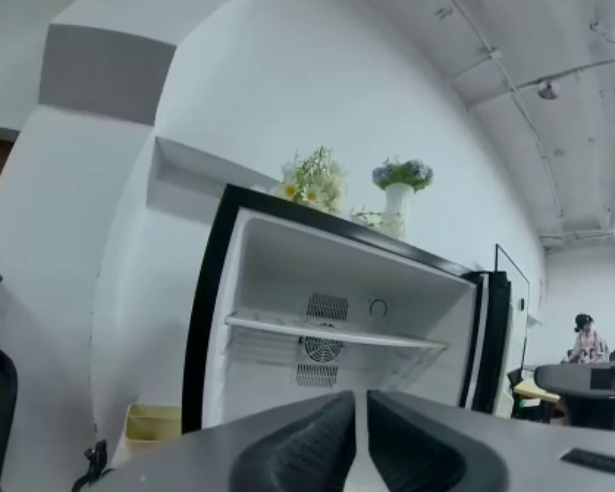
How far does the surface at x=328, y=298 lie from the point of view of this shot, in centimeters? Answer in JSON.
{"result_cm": 43.6}
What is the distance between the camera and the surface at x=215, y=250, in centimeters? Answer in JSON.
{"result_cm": 21.4}
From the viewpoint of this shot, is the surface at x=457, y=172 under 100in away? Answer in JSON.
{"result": true}
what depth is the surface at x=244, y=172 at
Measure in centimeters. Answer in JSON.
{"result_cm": 65.9}
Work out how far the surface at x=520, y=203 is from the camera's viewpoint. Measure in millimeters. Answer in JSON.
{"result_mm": 2022}
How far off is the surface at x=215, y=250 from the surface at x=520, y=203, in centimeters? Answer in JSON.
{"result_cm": 331.4}
